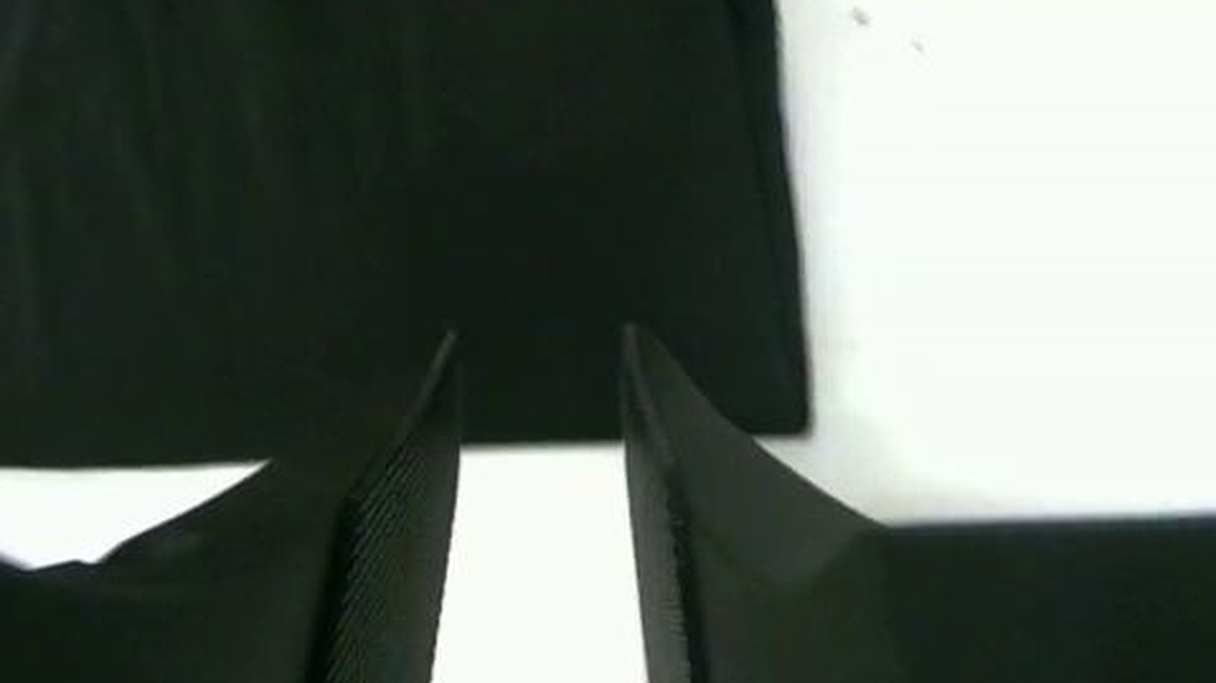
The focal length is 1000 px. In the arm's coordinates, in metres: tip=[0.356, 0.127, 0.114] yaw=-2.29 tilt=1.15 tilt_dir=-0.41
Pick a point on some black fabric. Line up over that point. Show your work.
Black fabric: at (328, 36)
Where the gripper would land: (787, 366)
Gap right in the image ≈ -0.145 m
Gap up in the image ≈ 0.108 m
Image right, in the arm's axes = (cos(yaw), sin(yaw)) = (cos(-2.29), sin(-2.29)) = (-0.659, -0.752)
Image up, in the arm's axes = (-sin(yaw), cos(yaw)) = (0.752, -0.659)
Move = gap right × image right + gap up × image up = -0.145 × (-0.659, -0.752) + 0.108 × (0.752, -0.659) = (0.177, 0.038) m
Goal = tip + move = (0.356, 0.127) + (0.177, 0.038) = (0.533, 0.165) m
Length of the move = √(0.177² + 0.038²) = 0.181 m
Lined up before the move (within 0.02 m)? 0.181 ≥ 0.02, so no
